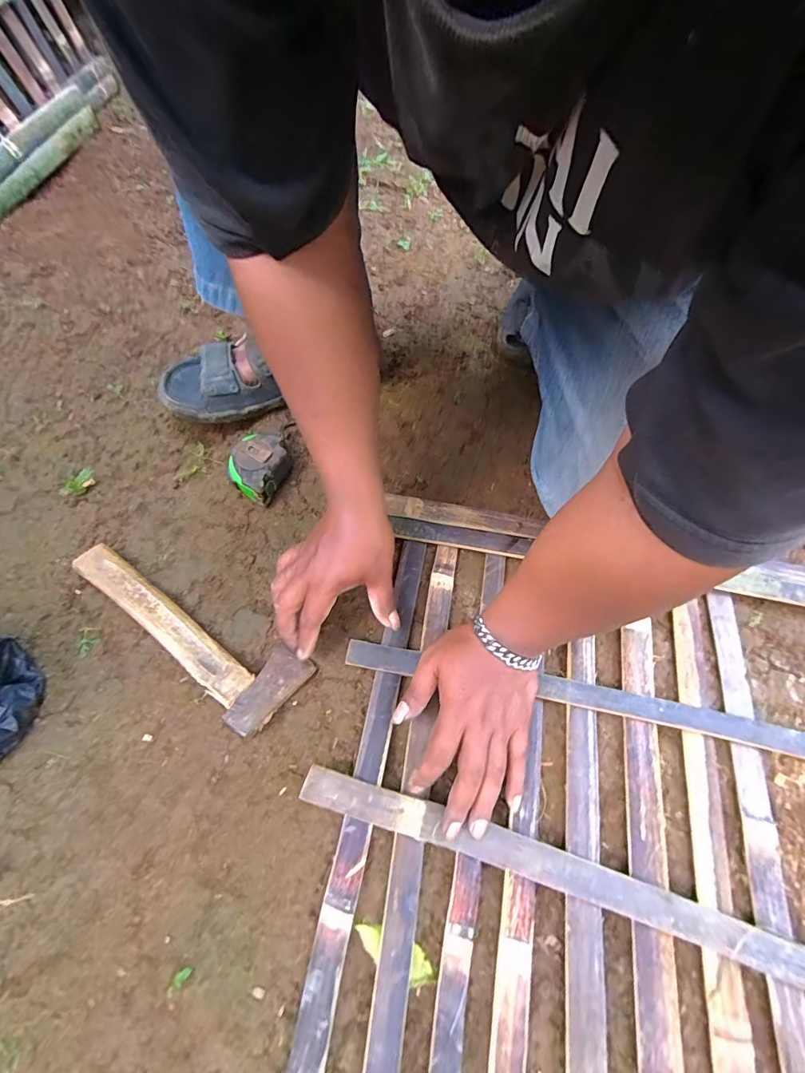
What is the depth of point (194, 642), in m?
0.444
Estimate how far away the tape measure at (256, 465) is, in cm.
54.0
